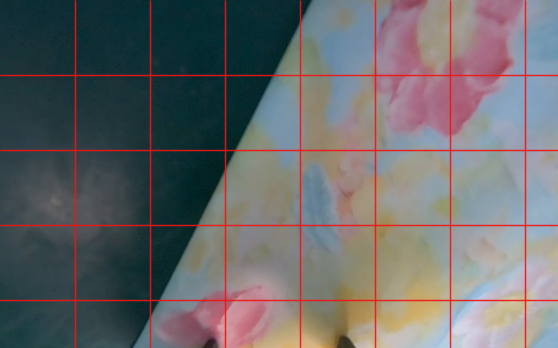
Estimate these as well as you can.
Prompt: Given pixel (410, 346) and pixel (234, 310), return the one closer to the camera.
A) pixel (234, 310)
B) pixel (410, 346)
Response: A) pixel (234, 310)

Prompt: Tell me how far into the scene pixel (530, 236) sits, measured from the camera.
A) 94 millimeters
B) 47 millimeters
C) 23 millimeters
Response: A) 94 millimeters

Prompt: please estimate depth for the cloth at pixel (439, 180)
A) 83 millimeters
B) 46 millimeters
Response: A) 83 millimeters

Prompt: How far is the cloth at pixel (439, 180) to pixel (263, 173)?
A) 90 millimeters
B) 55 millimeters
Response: B) 55 millimeters

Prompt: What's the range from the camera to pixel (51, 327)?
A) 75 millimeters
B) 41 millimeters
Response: A) 75 millimeters

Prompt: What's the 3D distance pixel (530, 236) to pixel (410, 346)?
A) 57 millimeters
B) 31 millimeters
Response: A) 57 millimeters

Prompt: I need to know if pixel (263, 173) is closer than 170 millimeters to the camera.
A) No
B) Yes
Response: B) Yes

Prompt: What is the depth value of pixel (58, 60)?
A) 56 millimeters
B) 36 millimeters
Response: A) 56 millimeters

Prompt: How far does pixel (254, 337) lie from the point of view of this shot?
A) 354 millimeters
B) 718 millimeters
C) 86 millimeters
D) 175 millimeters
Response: C) 86 millimeters

